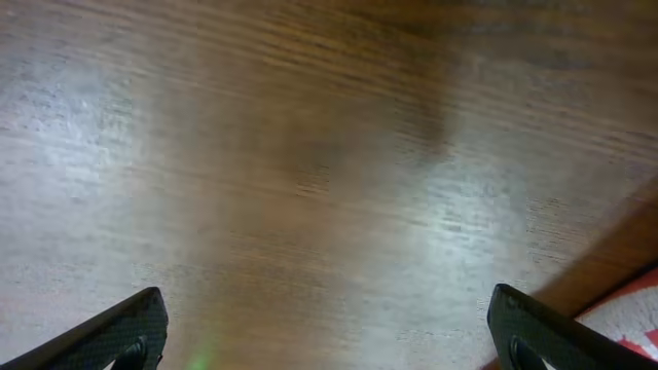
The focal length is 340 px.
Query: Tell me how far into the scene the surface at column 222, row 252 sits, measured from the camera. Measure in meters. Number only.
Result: 0.135
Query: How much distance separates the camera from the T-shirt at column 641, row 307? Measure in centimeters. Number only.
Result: 13.3
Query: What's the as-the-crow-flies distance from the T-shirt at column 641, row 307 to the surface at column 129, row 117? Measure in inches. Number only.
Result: 8.0
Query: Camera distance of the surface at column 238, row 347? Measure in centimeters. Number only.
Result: 17.9
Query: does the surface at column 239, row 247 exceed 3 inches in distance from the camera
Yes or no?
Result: yes
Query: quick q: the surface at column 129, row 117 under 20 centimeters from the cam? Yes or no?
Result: yes
